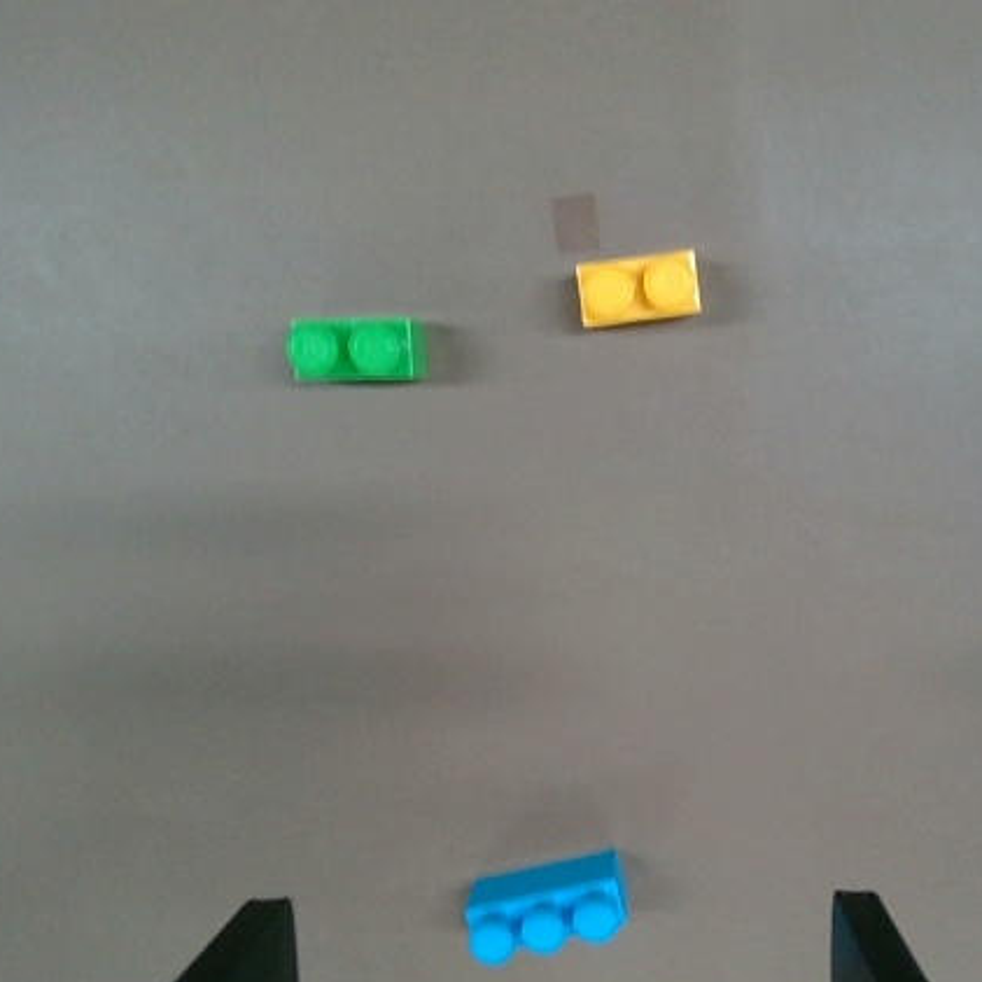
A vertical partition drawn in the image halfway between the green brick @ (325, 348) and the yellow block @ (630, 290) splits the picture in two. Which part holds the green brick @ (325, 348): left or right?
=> left
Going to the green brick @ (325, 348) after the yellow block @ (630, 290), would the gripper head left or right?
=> left
